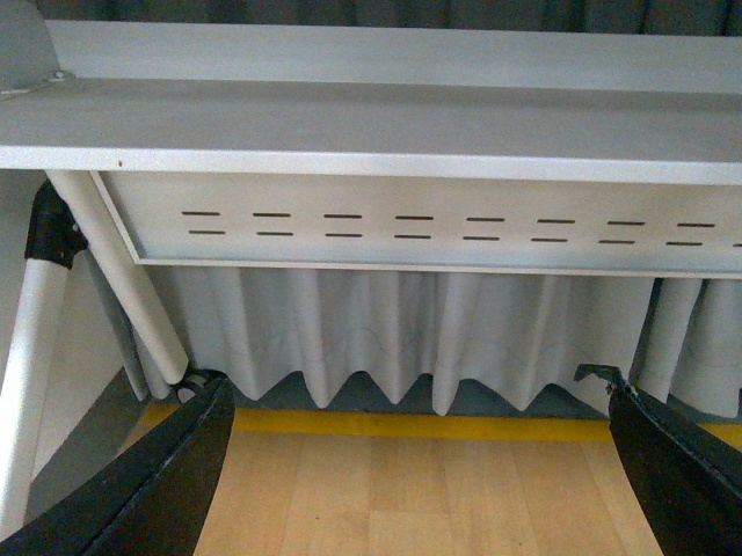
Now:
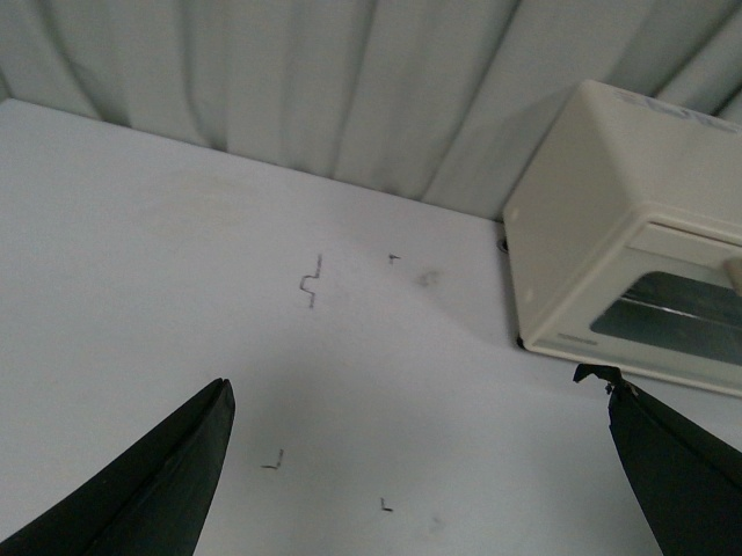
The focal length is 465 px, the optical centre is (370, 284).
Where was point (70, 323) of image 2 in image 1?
hidden
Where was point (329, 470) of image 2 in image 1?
out of view
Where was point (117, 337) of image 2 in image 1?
hidden
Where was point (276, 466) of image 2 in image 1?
out of view
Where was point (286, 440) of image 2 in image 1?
out of view
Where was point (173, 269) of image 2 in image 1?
hidden
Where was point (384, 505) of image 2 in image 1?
out of view
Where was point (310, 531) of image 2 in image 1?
out of view
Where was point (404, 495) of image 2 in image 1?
out of view
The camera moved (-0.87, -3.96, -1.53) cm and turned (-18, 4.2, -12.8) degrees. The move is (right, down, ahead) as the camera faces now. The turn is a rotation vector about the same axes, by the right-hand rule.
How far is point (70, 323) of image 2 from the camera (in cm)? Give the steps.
In image 1: hidden, so can't triangulate
Estimated depth ~ 37.3 cm
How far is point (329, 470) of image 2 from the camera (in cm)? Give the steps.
In image 1: out of view, so can't triangulate
Estimated depth ~ 34.4 cm
